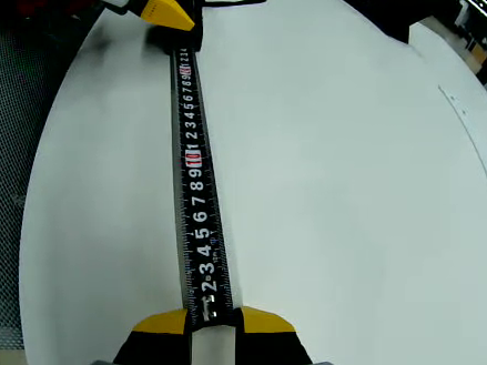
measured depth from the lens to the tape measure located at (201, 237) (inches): 5.0
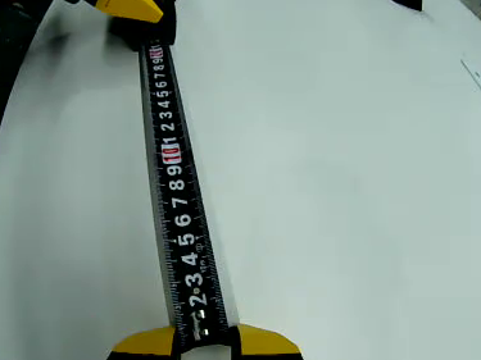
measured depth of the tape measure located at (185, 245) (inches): 4.9
